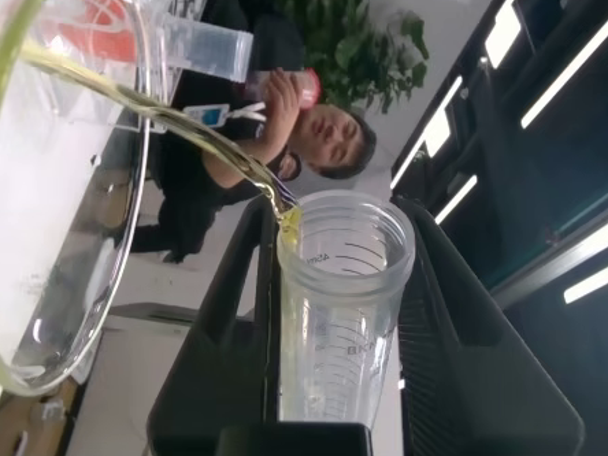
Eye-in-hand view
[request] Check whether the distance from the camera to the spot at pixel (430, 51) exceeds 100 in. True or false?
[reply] true
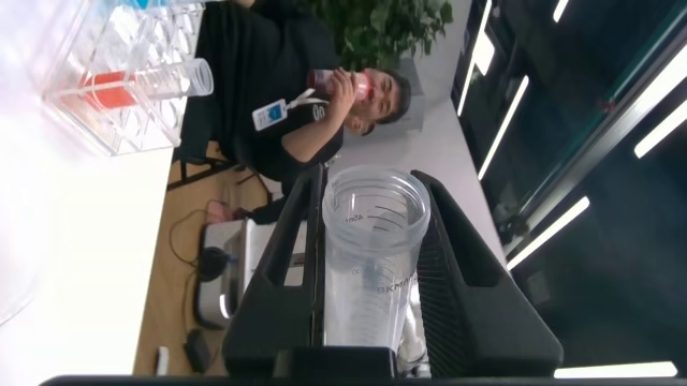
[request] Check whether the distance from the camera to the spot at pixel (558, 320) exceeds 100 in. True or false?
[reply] true
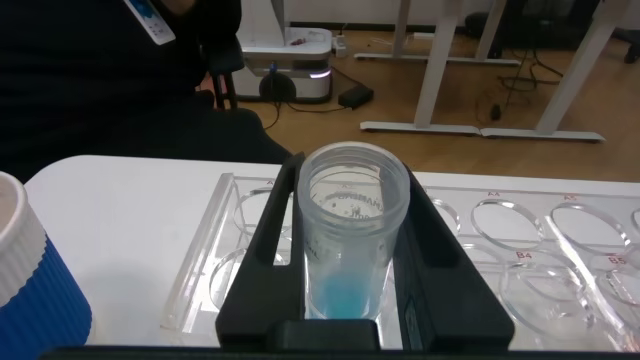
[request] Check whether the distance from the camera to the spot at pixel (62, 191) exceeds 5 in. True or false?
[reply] true
